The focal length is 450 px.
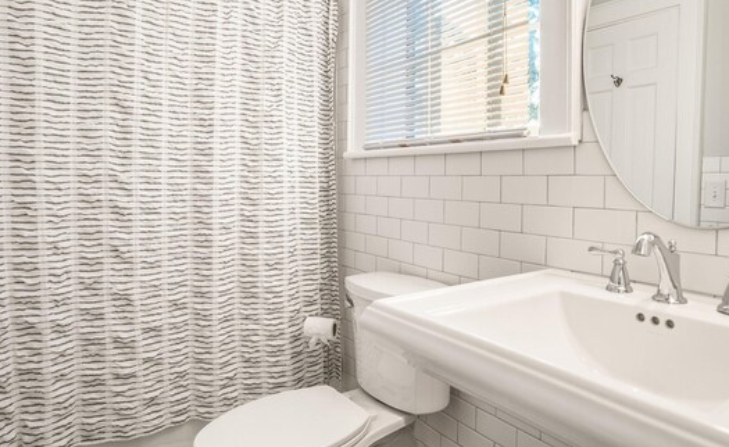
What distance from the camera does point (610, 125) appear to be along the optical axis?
1048 millimetres

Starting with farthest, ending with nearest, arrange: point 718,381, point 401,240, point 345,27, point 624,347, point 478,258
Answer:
point 345,27 > point 401,240 > point 478,258 > point 624,347 > point 718,381

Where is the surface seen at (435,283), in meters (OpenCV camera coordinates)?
(0.24, 0.21, 1.54)

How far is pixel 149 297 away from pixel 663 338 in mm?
1562

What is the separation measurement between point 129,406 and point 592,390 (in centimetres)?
163

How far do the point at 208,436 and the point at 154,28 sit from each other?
135 cm

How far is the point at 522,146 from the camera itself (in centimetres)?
124

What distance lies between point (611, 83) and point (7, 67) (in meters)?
1.72

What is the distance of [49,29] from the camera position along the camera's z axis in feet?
4.85

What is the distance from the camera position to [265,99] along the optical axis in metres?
1.84

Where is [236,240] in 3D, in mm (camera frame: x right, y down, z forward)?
(-494, 67, 1804)

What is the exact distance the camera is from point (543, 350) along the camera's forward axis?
89cm

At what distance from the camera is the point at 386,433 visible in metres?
1.44

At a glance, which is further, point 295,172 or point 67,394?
point 295,172

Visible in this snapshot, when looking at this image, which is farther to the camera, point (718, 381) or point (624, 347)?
point (624, 347)

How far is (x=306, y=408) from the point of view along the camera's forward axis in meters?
1.44

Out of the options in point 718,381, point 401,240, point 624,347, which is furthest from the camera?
point 401,240

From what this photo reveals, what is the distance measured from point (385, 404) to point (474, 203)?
29.5 inches

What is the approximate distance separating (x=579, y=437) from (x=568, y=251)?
0.72m

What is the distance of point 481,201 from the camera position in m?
1.41

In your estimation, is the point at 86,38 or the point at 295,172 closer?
the point at 86,38

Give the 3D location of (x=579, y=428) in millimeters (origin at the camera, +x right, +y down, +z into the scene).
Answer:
(242, 229, 499)

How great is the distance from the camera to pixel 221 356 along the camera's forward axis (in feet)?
5.83
